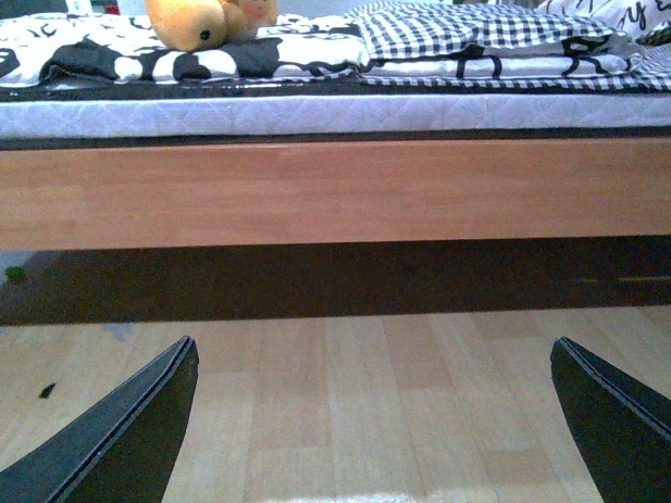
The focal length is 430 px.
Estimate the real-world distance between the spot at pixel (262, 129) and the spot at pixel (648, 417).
Close to 68 cm.

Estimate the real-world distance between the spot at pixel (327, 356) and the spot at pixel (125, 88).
Close to 60 cm.

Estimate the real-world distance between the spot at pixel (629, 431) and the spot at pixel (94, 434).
Close to 9 cm.

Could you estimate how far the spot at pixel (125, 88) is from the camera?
That's 69 cm.

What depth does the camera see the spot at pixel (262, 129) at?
69 cm, roughly.

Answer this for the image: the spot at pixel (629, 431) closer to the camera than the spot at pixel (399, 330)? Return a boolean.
true

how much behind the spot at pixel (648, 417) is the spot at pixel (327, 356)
The spot at pixel (327, 356) is 80 cm farther back.

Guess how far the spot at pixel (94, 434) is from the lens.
7 cm from the camera.

